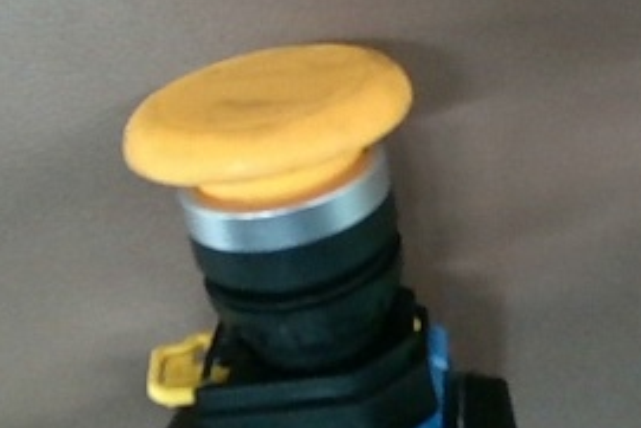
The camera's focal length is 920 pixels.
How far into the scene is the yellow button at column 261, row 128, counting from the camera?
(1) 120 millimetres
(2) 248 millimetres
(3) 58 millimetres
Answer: 1
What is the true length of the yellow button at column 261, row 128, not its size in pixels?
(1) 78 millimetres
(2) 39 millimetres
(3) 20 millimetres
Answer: 2
